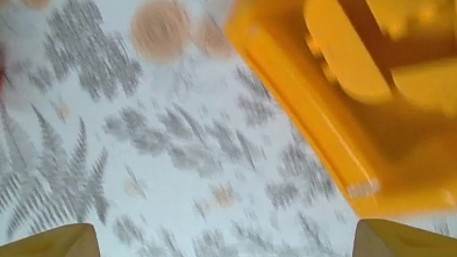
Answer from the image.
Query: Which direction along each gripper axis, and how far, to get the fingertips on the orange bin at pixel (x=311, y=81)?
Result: right 0.043 m, down 0.025 m and forward 0.123 m
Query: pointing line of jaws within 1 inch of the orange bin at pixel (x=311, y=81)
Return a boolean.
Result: false
